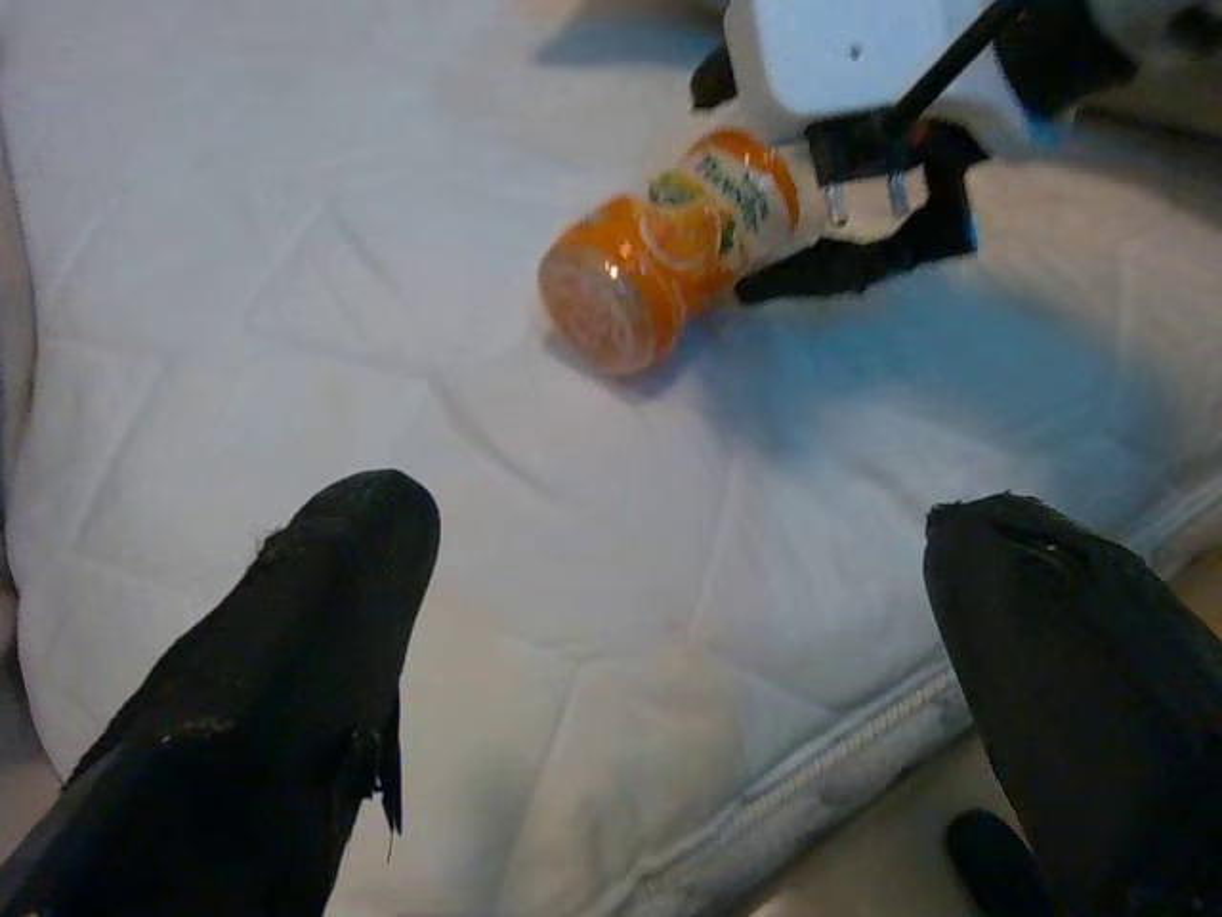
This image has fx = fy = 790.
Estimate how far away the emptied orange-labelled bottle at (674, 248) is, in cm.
27.7
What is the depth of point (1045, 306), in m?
0.309
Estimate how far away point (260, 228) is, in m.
0.359
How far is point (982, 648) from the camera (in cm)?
8.7
